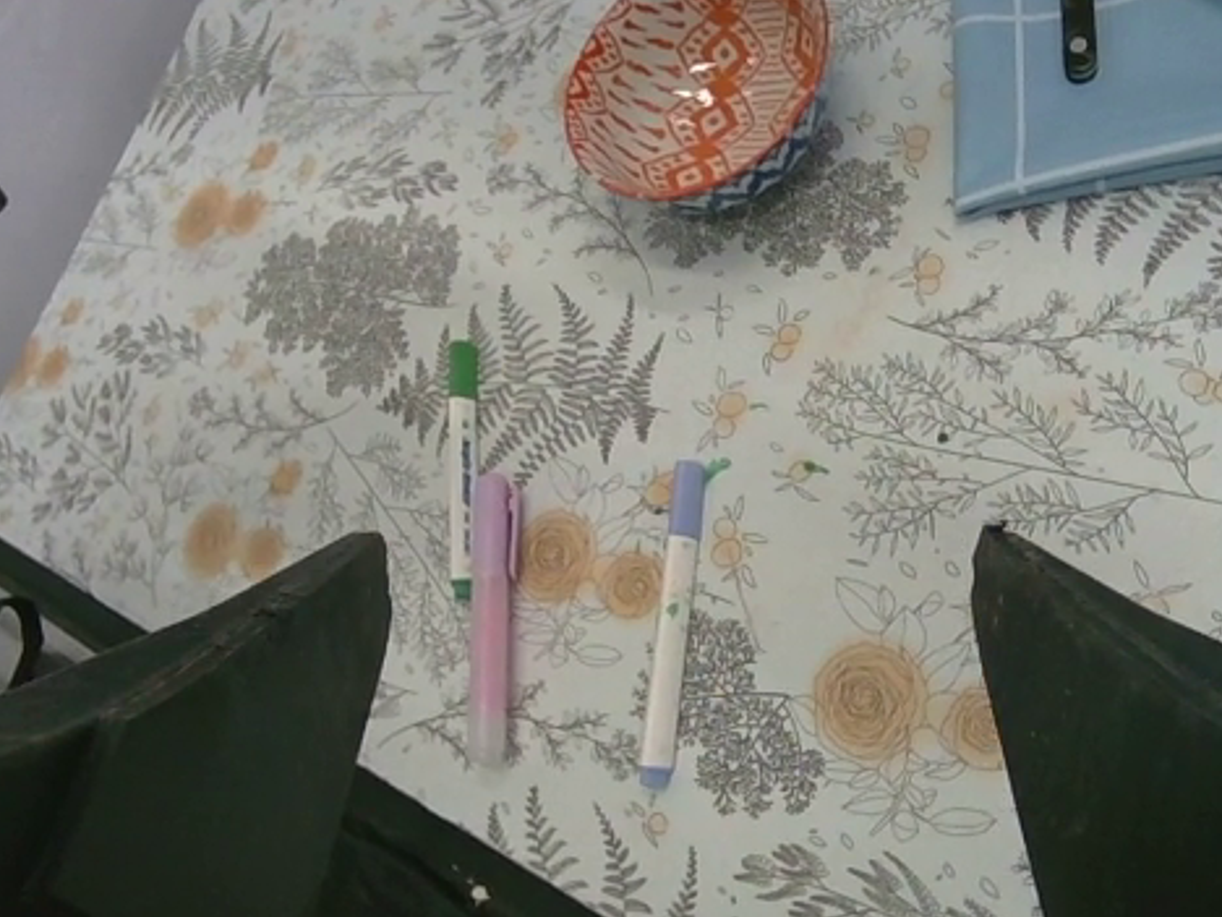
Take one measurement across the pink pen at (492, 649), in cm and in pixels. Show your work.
Physical size ≈ 11.6 cm
Endpoints: (491, 764), (496, 474)
Size in pixels = √((496 − 491)² + (764 − 474)²) = 290 px
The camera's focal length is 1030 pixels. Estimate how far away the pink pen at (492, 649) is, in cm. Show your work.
Depth = focal length × physical size / size in pixels = 1030 × 11.6 / 290 = 41.2 cm
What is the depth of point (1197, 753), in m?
0.083
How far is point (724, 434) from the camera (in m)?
0.412
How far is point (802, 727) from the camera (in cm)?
36.0
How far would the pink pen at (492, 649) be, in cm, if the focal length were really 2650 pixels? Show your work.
Depth = focal length × physical size / size in pixels = 2650 × 11.6 / 290 = 106.0 cm
